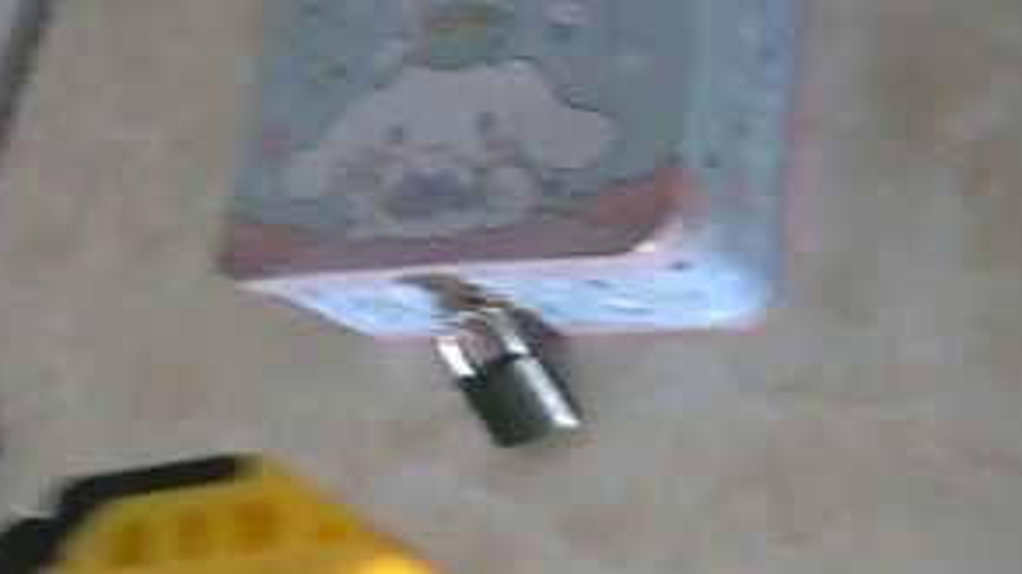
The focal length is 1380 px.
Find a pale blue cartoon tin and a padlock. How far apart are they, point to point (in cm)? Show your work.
Pale blue cartoon tin: at (526, 92), depth ~ 40.7 cm
Padlock: at (512, 386), depth ~ 44.4 cm
Offset in the image plane ~ 8.8 cm
Depth offset = 44.4 - 40.7 = 3.7 cm
Total distance = sqrt(offset in the image plane**2 + depth offset**2) = sqrt(8.8**2 + 3.7**2) = 9.5 cm
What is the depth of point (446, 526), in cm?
47.2
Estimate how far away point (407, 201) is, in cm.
42.4
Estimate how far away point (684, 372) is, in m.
0.433
